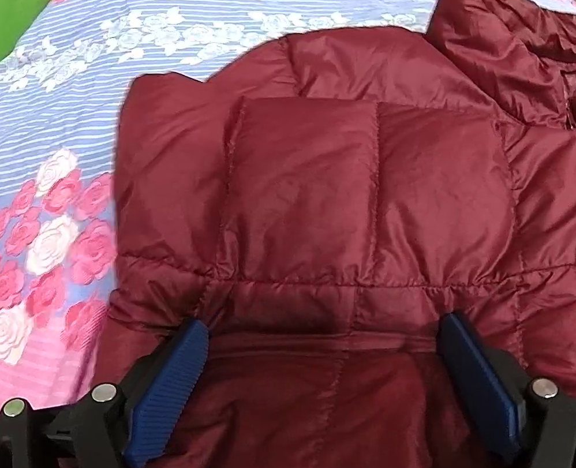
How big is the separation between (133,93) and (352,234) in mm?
136

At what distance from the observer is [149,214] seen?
5.28 inches

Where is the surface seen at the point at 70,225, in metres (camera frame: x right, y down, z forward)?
(-0.118, -0.004, 0.166)

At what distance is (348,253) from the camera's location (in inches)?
4.65

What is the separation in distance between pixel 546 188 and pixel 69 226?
9.15 inches

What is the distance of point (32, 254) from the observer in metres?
0.157

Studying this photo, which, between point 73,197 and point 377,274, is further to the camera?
point 73,197

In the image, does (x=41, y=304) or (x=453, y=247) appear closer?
(x=453, y=247)

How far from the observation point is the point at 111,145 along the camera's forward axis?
195mm

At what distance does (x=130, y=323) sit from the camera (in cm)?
12.5

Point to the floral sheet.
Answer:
(6, 251)

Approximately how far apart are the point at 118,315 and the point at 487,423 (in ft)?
0.430

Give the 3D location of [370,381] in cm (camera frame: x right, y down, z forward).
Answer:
(2.3, 4.4, 9.6)

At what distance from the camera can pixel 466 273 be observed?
0.112 m

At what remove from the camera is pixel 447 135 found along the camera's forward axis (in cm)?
13.6

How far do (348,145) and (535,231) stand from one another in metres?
0.083

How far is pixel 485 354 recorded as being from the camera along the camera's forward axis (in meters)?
0.078
